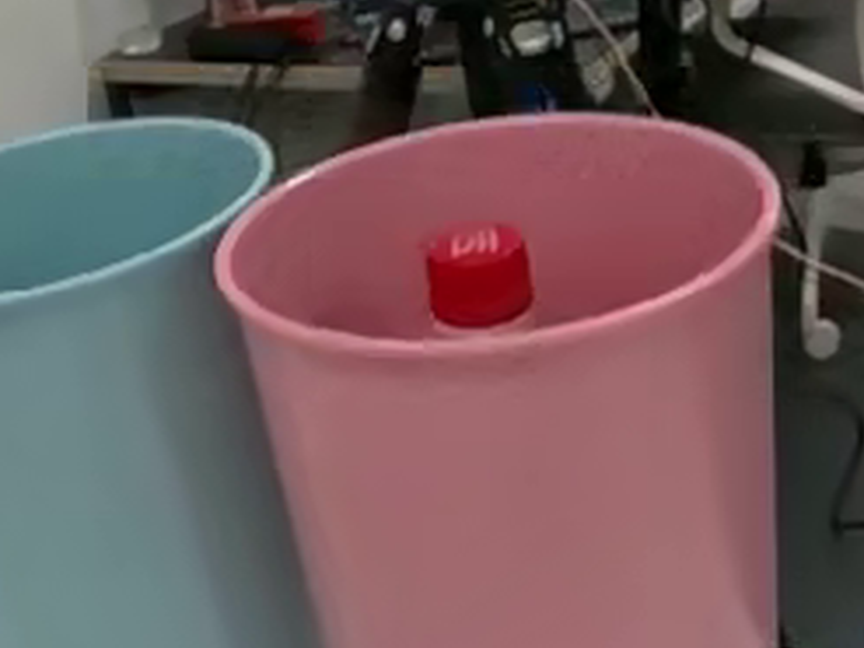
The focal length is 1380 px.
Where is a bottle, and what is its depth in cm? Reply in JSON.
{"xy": [487, 278], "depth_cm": 39.7}
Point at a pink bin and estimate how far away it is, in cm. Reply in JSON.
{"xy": [550, 628], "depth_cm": 37.6}
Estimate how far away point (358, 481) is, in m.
0.37
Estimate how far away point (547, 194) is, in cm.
47.7
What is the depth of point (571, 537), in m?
0.36
